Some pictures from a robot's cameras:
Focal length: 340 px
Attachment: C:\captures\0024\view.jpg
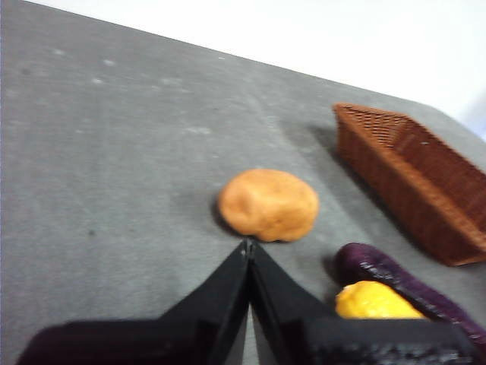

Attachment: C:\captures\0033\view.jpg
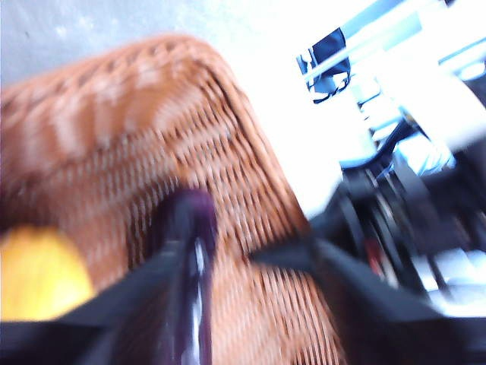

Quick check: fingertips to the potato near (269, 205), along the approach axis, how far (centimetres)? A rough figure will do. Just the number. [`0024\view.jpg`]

13

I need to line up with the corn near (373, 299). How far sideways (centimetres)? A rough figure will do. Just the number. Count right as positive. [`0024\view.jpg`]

9

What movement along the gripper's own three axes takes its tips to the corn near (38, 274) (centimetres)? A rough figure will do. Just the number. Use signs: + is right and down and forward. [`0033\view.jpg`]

-11, 4, 4

